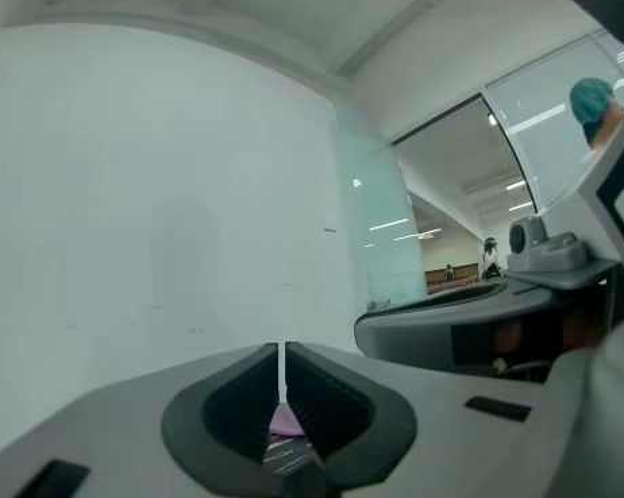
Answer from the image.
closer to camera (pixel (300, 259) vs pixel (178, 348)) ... pixel (178, 348)
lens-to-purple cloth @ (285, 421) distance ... 0.480 m
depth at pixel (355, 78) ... 1.961 m
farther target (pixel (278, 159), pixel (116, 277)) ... pixel (278, 159)
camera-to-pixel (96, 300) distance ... 0.390 m
